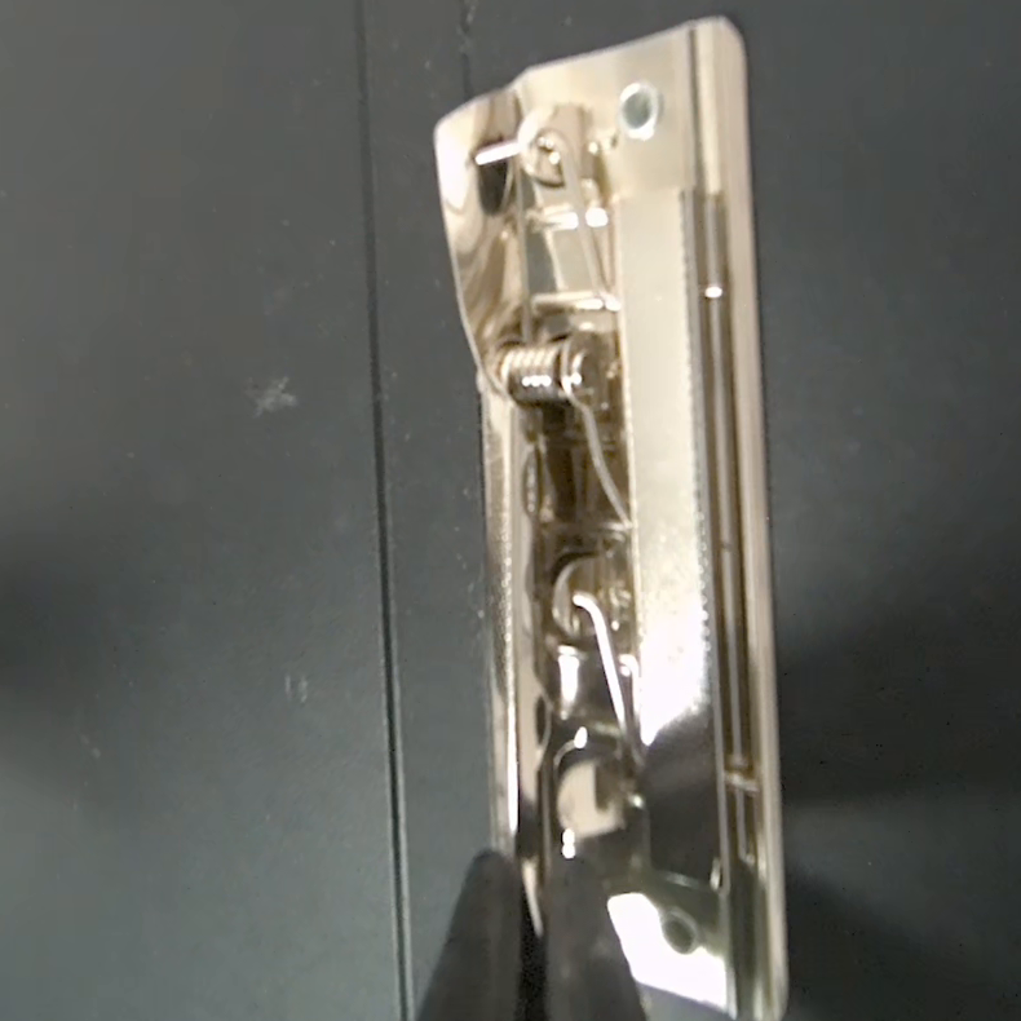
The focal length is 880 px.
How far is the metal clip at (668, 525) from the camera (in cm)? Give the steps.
Physical size ≈ 3.3 cm
Edges: (490, 534), (766, 521)
Apparent size = √((766 − 490)² + (534 − 521)²) = 276 px
Distance = focal length × physical size / apparent size = 880 × 3.3 / 276 = 10.5 cm
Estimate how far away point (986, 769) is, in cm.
8.1
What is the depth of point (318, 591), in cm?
12.8
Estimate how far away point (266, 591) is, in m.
0.13
